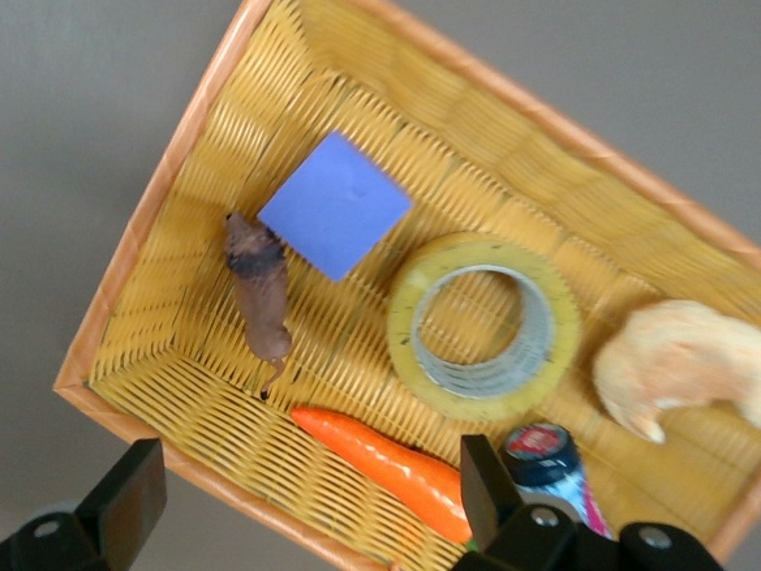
Operator: State whether the yellow tape roll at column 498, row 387 appears left or right of the gripper.
Robot: That's right.
Operator: Check whether the yellow tray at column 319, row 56 sits less than 5 in away from the jaw tips. (yes/no)
Robot: No
Operator: Quick one: depth of the yellow tape roll?
Robot: Around 12.2 in.
